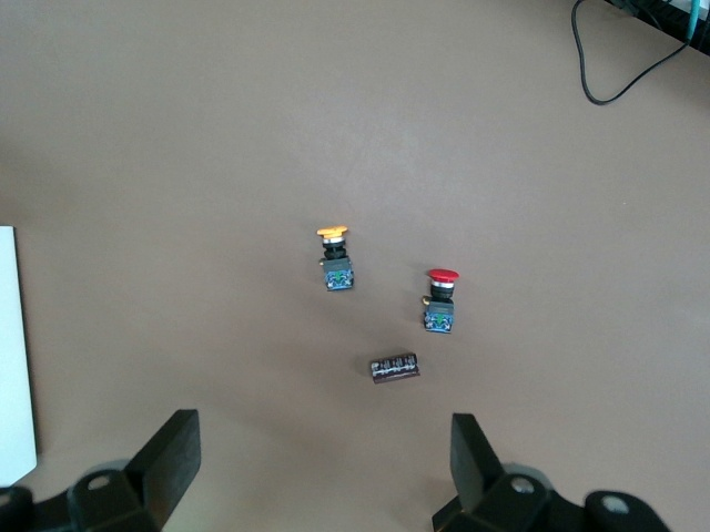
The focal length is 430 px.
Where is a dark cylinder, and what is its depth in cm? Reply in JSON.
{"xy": [395, 368], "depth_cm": 56.3}
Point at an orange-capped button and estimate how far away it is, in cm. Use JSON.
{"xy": [334, 257], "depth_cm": 55.1}
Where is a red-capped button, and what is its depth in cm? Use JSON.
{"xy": [440, 298], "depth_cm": 55.4}
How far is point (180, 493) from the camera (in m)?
0.132
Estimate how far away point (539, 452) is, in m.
0.588
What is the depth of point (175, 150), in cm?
56.8
